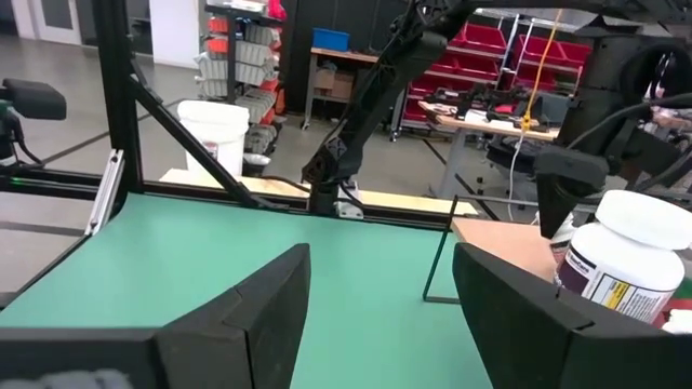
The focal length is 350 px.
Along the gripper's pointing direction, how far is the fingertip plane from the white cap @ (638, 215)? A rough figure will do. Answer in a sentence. Counting only the direction the gripper points, the white cap @ (638, 215) is ahead of the jaw tips by 105 millimetres.
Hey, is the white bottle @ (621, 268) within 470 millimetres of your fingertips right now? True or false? True
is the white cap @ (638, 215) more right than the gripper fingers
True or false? True
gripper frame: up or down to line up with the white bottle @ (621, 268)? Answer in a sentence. In the end effector's frame, the vertical direction toward the white bottle @ (621, 268) is down.
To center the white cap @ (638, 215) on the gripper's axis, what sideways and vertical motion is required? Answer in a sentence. In the gripper frame, pointing the fingers straight at the white cap @ (638, 215) calls for a shift of 172 millimetres right and 31 millimetres down.
